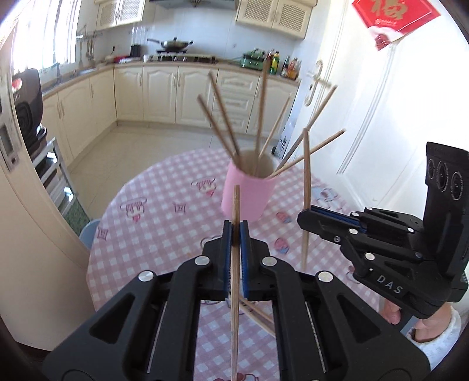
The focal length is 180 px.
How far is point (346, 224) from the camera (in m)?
0.12
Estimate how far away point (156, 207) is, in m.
0.30
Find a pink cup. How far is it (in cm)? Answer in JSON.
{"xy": [256, 191], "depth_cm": 26.1}
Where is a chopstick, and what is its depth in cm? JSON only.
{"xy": [305, 250], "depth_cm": 16.7}
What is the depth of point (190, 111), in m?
1.79
